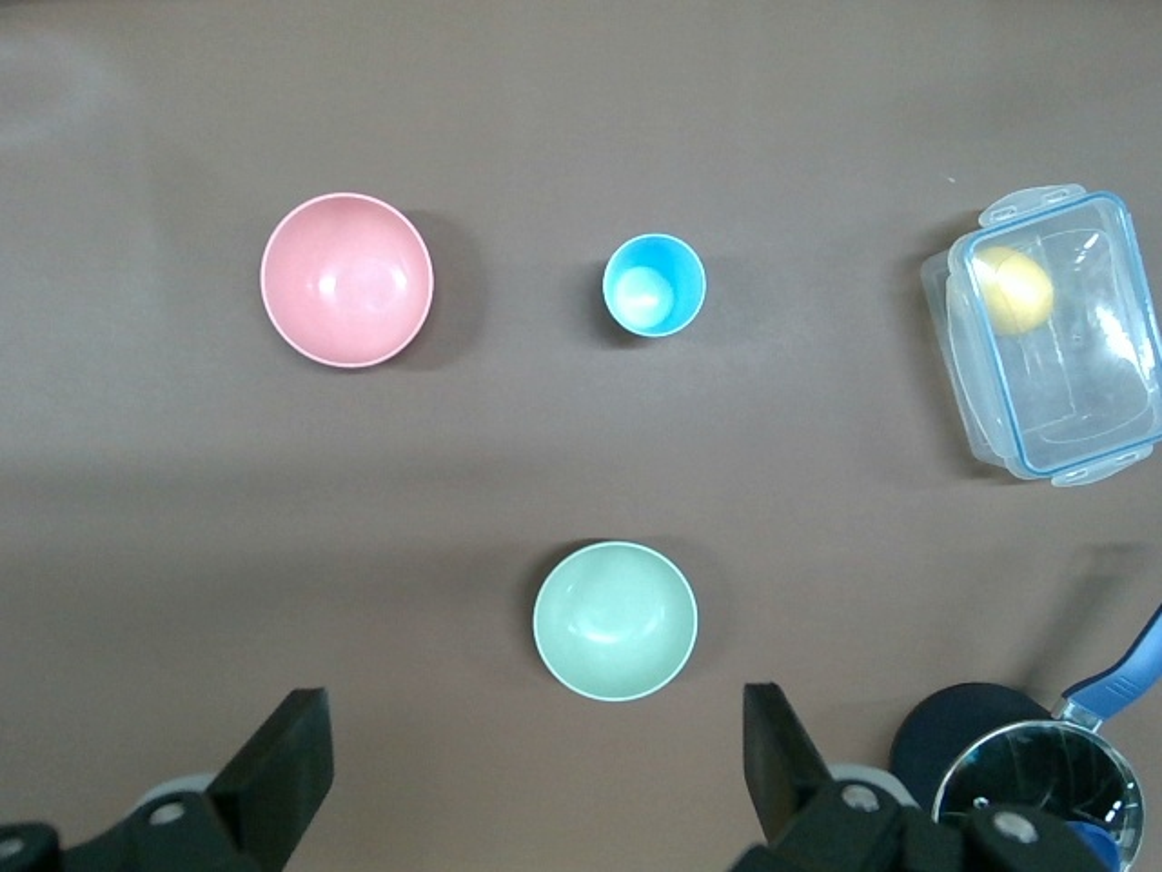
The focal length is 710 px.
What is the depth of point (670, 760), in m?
0.638
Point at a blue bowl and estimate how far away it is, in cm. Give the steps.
Position in the image: (656, 277)
Edge pixels: (603, 286), (705, 286)
Span in the image = 705 − 603 = 102 px
Actual span ≈ 8.1 cm
Depth = focal length × actual span / span in the image = 710 × 8.1 / 102 = 56.4 cm
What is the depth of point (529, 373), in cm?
60.6
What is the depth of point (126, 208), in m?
0.588
